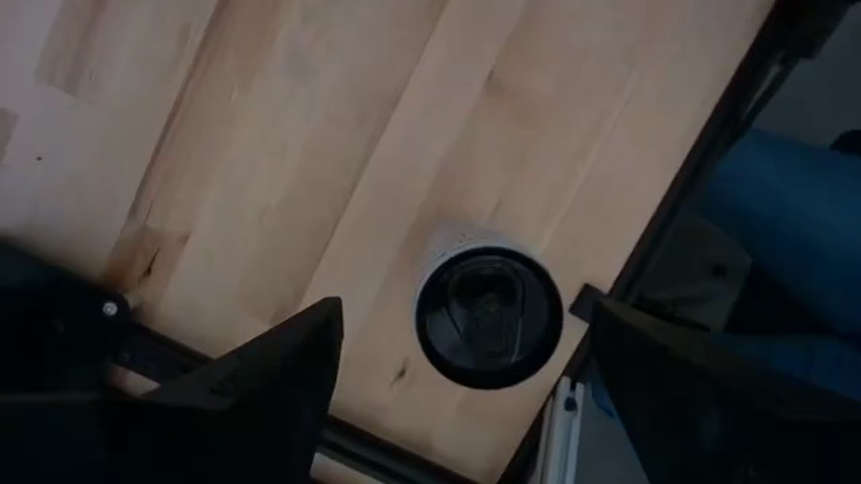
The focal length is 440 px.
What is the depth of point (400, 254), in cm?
31.6
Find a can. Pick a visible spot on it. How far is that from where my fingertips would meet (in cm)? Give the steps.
Where the fingertips would meet: pixel (473, 322), depth ≈ 11.0 cm
Can: pixel (487, 316), depth ≈ 16.7 cm
Forward = object depth − fingertip depth = 16.7 − 11.0 = 5.7 cm
Right of the fingertips ≈ 1.1 cm
Down from the fingertips ≈ 0.8 cm
Straight-line distance = √(forward² + right² + down²) = √(5.7² + 1.1² + 0.8²) = 5.9 cm
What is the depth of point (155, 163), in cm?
30.5
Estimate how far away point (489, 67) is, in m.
0.299
